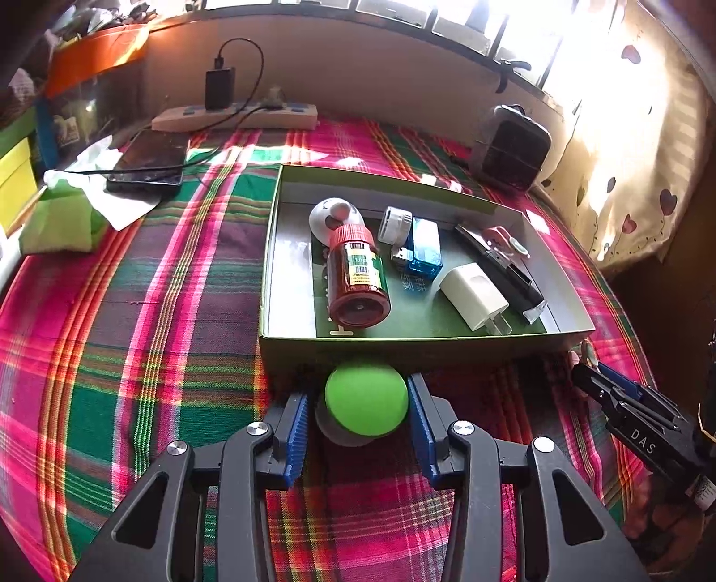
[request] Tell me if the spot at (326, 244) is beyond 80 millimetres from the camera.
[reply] yes
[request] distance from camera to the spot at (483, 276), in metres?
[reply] approximately 0.177 metres
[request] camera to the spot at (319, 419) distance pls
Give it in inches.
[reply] approximately 4.5 inches
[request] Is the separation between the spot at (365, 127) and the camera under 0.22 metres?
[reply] no
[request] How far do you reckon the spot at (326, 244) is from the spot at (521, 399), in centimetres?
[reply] approximately 16.5 centimetres
